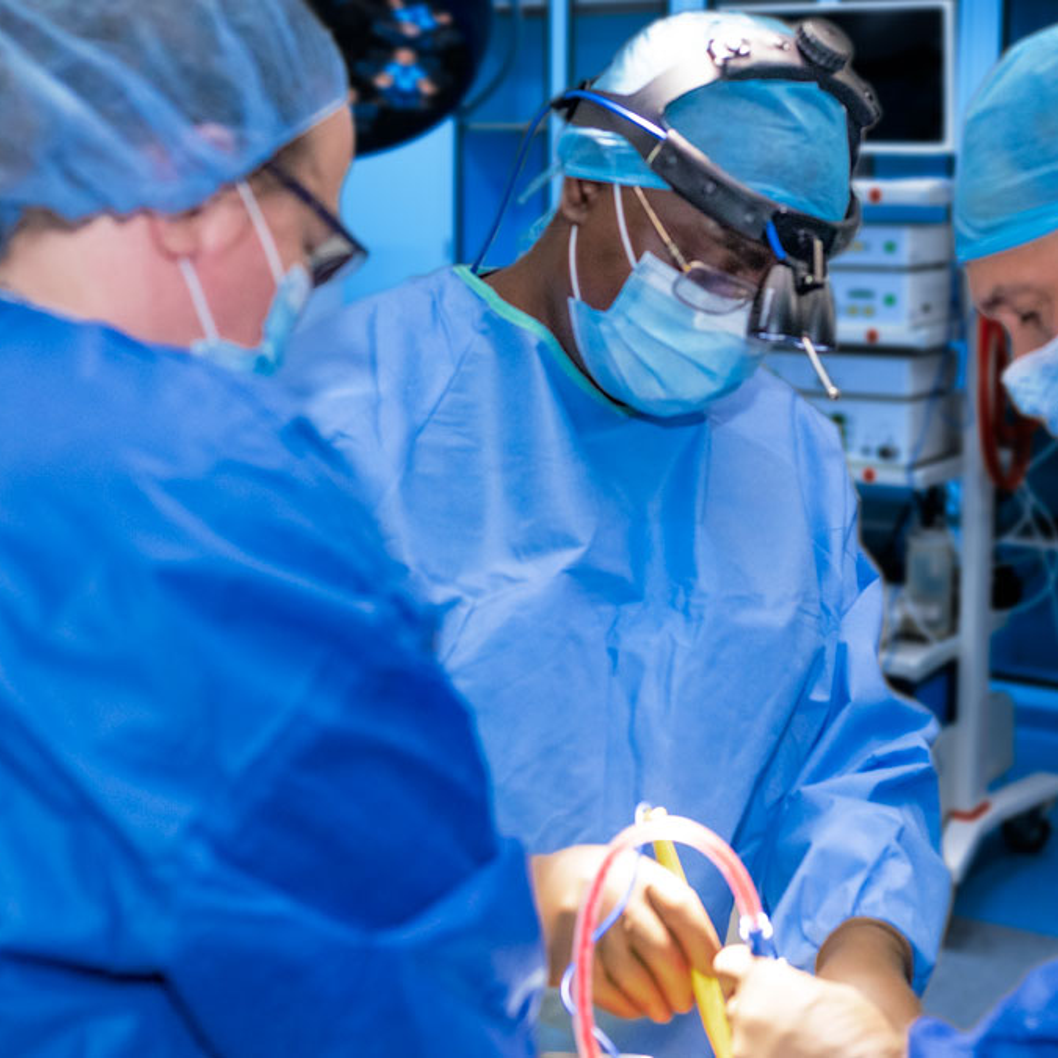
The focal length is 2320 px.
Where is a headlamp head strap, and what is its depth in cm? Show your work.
Pixel: (698, 166)
Opposite edges: (558, 99), (855, 155)
Size in pixels = √((855 − 558)² + (155 − 99)²) = 302 px
True size ≈ 20.9 cm
Depth = focal length × true size / size in pixels = 2320 × 20.9 / 302 = 160.6 cm
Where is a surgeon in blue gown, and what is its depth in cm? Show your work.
Pixel: (648, 555)
Opposite edges: (558, 141), (701, 1046)
Size in pixels = √((701 − 558)² + (1046 − 141)²) = 916 px
True size ≈ 64.4 cm
Depth = focal length × true size / size in pixels = 2320 × 64.4 / 916 = 163.1 cm
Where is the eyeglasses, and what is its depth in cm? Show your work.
Pixel: (331, 246)
Opposite edges: (270, 162), (345, 273)
Size in pixels = √((345 − 270)² + (273 − 162)²) = 134 px
True size ≈ 7.7 cm
Depth = focal length × true size / size in pixels = 2320 × 7.7 / 134 = 133.3 cm
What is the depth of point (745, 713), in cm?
162.1
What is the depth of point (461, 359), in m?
1.65
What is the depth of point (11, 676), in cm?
108.9
